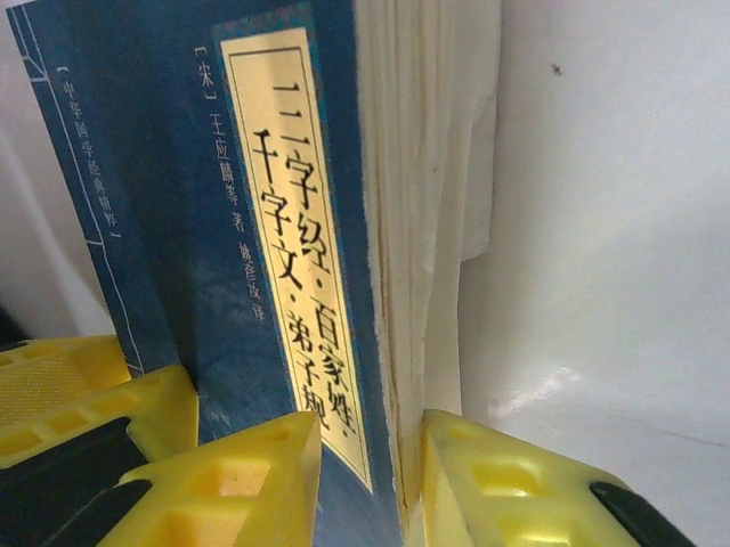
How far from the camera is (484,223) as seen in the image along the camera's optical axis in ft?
0.29

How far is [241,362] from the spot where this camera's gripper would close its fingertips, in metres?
0.04

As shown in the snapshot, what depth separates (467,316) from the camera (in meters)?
0.10

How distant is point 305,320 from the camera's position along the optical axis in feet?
0.29

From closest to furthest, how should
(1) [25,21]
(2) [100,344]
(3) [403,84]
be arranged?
(3) [403,84] → (1) [25,21] → (2) [100,344]

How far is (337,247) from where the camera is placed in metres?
0.07

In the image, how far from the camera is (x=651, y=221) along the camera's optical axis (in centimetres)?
7.8

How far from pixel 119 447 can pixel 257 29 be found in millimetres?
96

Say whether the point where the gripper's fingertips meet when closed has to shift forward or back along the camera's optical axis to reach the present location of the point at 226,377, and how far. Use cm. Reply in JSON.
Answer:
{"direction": "forward", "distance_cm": 3.2}

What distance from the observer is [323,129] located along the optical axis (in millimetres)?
65

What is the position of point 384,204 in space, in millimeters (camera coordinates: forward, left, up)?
(65, -3, 10)

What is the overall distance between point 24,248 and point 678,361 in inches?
8.82

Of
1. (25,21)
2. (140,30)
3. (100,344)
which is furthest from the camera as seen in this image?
(100,344)

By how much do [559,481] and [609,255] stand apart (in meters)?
0.04

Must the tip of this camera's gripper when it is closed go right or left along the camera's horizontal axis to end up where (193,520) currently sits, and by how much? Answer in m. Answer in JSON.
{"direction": "left", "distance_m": 0.024}

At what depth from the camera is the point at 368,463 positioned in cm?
9.1

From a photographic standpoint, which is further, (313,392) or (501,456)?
(313,392)

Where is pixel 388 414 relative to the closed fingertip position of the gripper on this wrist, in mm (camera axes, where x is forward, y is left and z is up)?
(-14, -3, 9)

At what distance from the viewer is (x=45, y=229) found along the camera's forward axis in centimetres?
16.9

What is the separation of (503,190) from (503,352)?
37 mm

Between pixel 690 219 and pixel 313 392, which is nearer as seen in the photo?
pixel 690 219

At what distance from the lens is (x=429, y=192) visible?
0.231 feet

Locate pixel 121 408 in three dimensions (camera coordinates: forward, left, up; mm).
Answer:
(118, 64, -37)

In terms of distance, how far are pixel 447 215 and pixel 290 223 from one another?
0.093 feet

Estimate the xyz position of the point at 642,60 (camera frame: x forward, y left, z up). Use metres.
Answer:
(0.070, -0.044, 0.033)

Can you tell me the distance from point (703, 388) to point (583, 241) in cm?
3.7

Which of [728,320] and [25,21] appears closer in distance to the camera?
[728,320]
